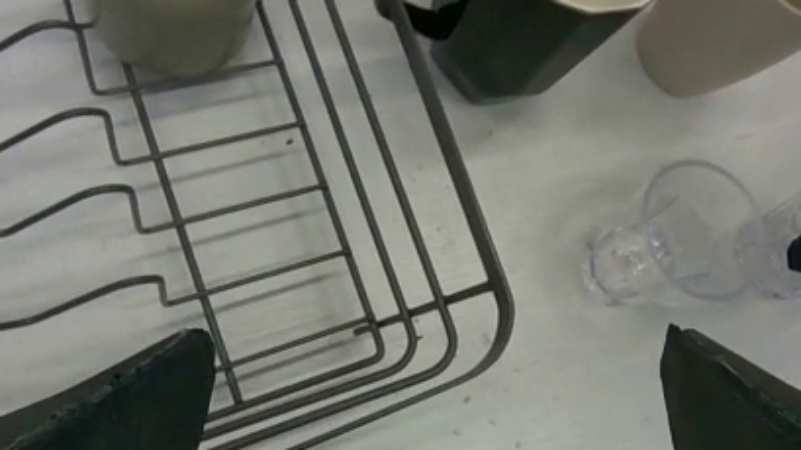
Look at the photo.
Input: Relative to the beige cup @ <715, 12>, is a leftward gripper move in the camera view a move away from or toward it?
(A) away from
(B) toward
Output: A
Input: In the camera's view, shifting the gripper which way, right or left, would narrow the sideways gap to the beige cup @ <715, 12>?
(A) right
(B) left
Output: A
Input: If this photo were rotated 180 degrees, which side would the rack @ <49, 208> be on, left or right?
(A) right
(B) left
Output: A
